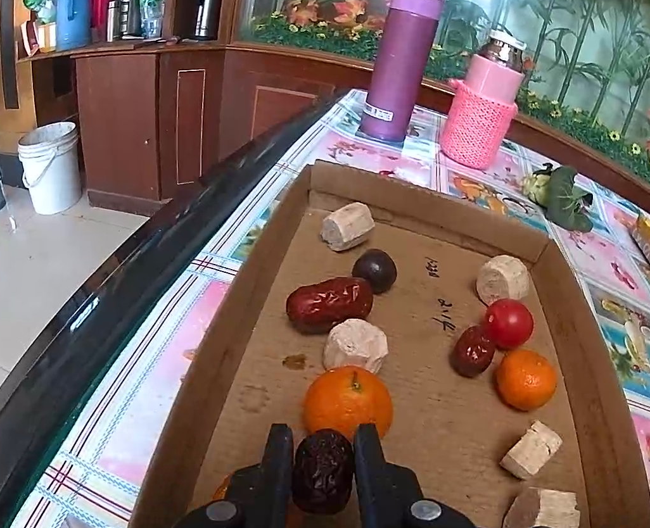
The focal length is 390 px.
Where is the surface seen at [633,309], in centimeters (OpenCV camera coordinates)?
(31.6, 3.0, 30.5)

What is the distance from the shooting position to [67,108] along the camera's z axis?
1.568 meters

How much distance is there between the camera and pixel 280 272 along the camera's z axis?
0.236m

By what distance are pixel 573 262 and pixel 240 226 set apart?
320 mm

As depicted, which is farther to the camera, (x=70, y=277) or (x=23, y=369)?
(x=70, y=277)

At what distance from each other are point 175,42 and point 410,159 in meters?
1.230

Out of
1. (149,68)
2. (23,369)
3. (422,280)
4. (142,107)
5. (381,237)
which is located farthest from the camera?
(142,107)

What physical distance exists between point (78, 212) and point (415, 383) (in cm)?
181.8

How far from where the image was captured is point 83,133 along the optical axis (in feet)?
4.493

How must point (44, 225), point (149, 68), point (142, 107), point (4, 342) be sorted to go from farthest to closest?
point (44, 225) → point (142, 107) → point (149, 68) → point (4, 342)

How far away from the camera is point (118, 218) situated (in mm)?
1527

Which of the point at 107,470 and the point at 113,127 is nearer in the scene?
the point at 107,470

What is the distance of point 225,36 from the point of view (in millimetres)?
1233

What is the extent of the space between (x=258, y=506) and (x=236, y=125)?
4.970ft

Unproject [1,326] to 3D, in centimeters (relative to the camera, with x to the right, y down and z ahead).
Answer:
(-110.9, 15.3, 98.4)

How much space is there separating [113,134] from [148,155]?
0.196 meters

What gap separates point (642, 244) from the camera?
0.446 meters

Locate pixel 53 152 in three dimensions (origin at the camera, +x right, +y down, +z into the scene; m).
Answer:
(-1.152, -0.541, 1.340)

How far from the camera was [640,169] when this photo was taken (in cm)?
114.5

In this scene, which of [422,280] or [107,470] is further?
[422,280]

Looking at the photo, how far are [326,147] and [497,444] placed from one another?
0.344m

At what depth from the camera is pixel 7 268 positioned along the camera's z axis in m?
1.195

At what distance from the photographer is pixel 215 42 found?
1.248 m
